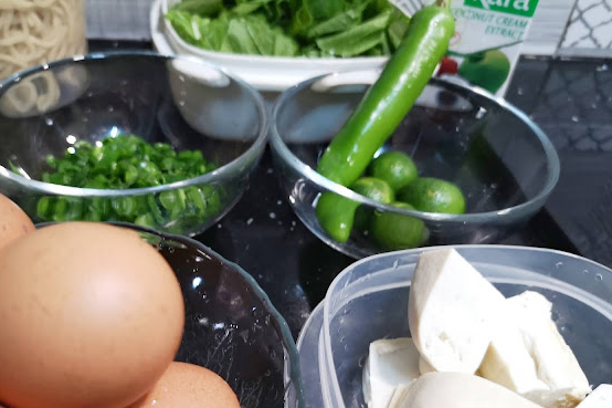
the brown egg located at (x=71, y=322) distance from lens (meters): 0.217
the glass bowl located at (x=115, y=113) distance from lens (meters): 0.383
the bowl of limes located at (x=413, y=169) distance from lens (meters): 0.359
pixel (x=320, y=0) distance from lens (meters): 0.397
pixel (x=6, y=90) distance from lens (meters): 0.340
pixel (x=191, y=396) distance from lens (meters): 0.238
